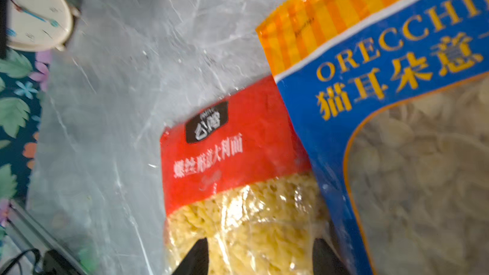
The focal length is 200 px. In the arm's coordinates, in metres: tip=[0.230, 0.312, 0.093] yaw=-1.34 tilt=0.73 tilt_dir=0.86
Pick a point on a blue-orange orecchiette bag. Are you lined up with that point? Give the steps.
Blue-orange orecchiette bag: at (424, 116)
Where the gripper would land if lowered vertically: (280, 227)
Error right in the image ≈ 0.073 m
Error up in the image ≈ 0.057 m
Image right, in the arm's axes = (cos(yaw), sin(yaw)) = (cos(-1.34), sin(-1.34)) = (0.229, -0.973)
Image up, in the arm's axes = (-sin(yaw), cos(yaw)) = (0.973, 0.229)
Move = error right × image right + error up × image up = 0.073 × (0.229, -0.973) + 0.057 × (0.973, 0.229) = (0.072, -0.058) m
Target = tip + move = (0.230, 0.312) + (0.072, -0.058) = (0.302, 0.254) m
Distance to move = √(0.072² + (-0.058)²) = 0.092 m
Lined up (within 0.02 m)? 0.092 ≥ 0.02, so no
